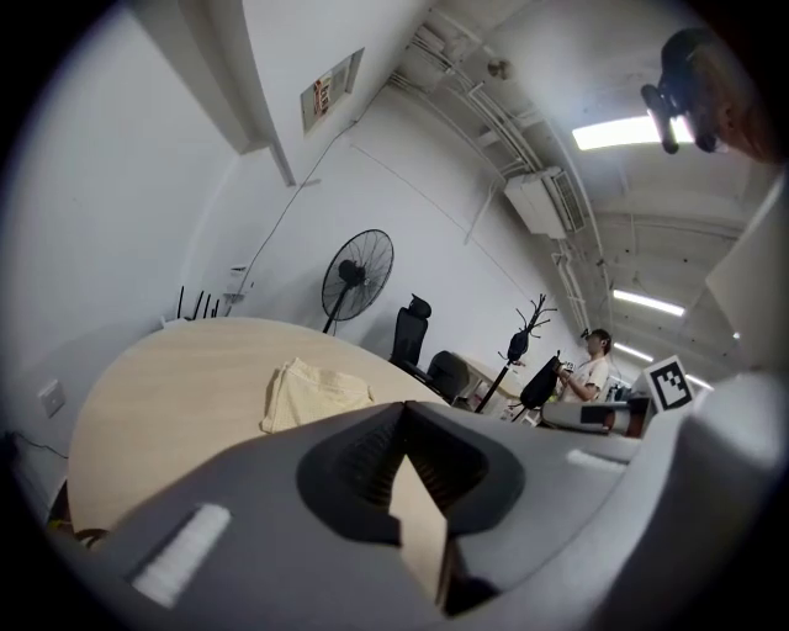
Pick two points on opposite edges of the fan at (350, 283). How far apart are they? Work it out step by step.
True size ≈ 80.6 cm
Edge pixels: (328, 318), (384, 233)
Apparent size = √((384 − 328)² + (318 − 233)²) = 102 px
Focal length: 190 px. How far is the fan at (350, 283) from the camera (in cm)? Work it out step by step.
Distance = focal length × true size / apparent size = 190 × 80.6 / 102 = 150.1 cm
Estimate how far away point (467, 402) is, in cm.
294.5
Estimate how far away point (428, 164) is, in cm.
167.6
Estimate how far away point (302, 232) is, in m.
1.445
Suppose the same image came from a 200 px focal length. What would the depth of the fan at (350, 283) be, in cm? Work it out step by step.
Distance = focal length × true size / apparent size = 200 × 80.6 / 102 = 158.0 cm
